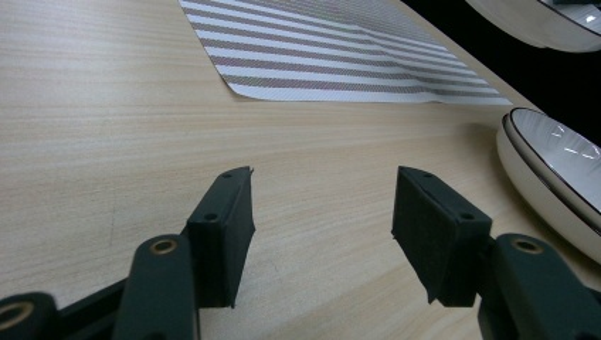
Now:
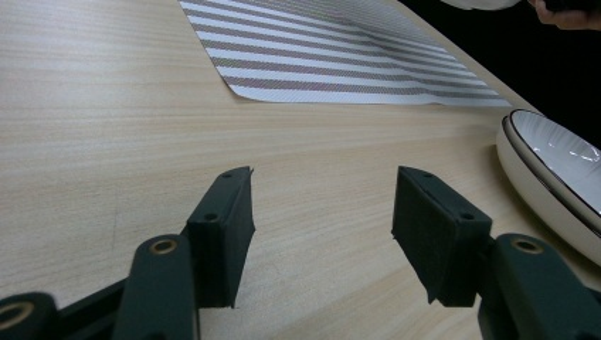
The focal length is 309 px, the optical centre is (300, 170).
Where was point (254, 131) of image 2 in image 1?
[253, 129]
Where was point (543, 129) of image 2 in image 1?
[544, 127]
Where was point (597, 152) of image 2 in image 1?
[598, 150]
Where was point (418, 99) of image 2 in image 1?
[418, 98]
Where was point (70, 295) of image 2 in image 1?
[67, 292]
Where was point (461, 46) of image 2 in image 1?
[462, 44]
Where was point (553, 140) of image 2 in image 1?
[554, 139]
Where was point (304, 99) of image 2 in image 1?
[303, 98]
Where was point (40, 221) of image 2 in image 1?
[38, 219]
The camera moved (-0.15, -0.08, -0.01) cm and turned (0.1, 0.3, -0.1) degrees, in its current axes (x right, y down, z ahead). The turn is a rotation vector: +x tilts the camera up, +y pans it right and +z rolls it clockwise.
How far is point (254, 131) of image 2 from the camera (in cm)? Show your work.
In image 1: (253, 129)
Lens distortion: small
Without the rotation = (253, 129) rotated by (-0.1, -0.3, 0.1) degrees = (251, 129)
Parallax in x = 251 − 254 = -3 px, too small to triangulate
Depth ≈ 18.1 cm
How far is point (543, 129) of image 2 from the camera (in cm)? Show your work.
In image 1: (544, 127)
Lens distortion: small
Without the rotation = (544, 127) rotated by (-0.1, -0.3, 0.1) degrees = (541, 128)
Parallax in x = 541 − 543 = -2 px, too small to triangulate
Depth ≈ 31.3 cm
